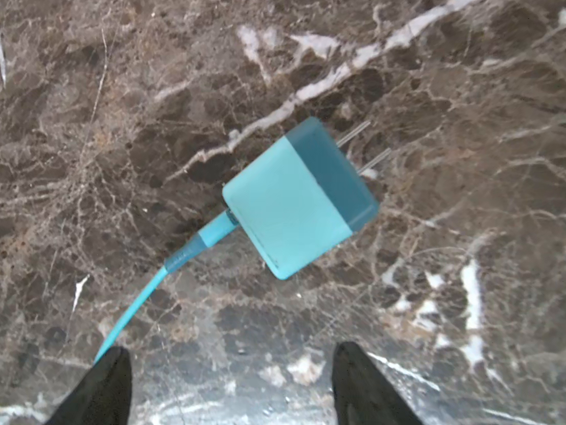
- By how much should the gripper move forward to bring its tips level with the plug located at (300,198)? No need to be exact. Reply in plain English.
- 4 cm along the approach axis.
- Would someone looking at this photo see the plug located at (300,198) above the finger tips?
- Yes.
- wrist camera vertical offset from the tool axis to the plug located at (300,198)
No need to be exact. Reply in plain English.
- Estimate: 2 cm up.
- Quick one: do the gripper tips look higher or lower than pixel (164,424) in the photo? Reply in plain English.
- In the photo, the gripper tips appear higher than pixel (164,424).
